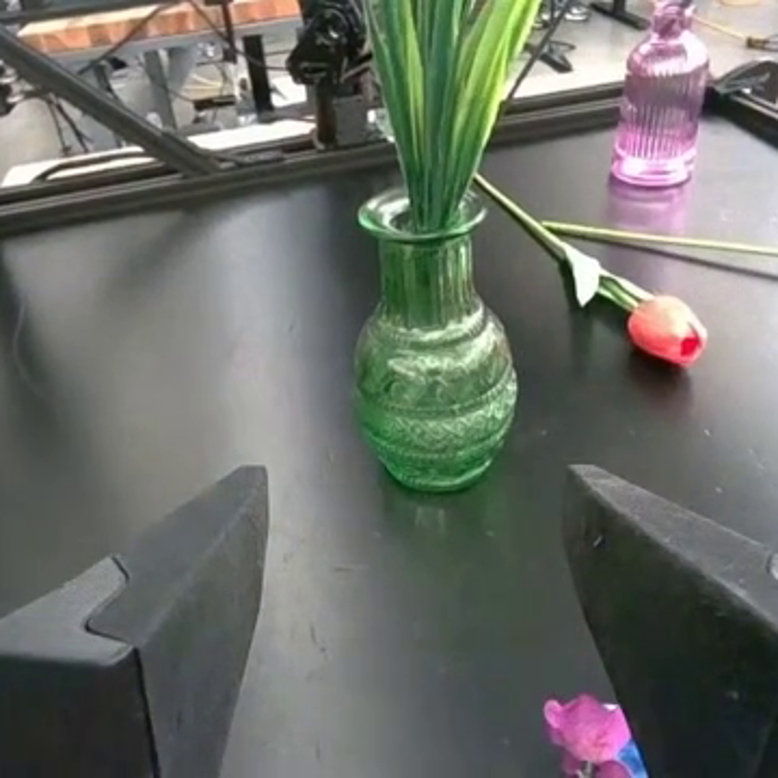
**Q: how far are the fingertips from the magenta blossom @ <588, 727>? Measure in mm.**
131 mm.

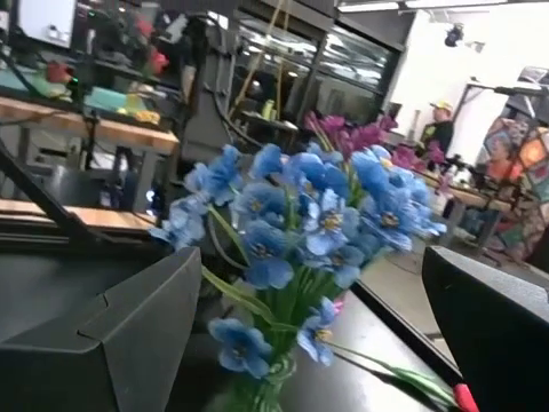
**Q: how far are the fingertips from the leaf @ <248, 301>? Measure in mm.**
134 mm.

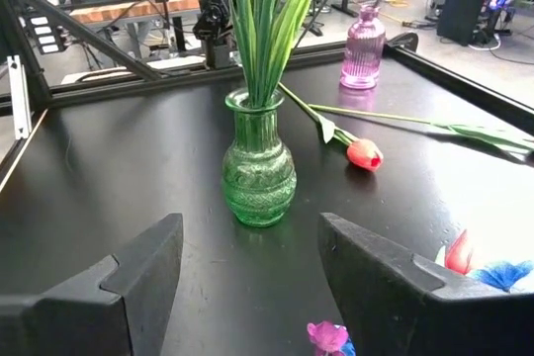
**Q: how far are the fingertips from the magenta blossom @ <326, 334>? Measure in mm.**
131 mm.

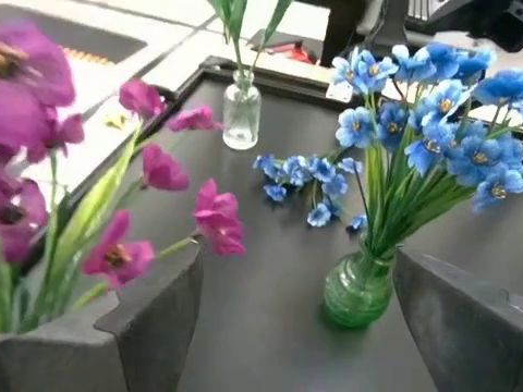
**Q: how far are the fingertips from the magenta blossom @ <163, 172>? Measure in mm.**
97 mm.

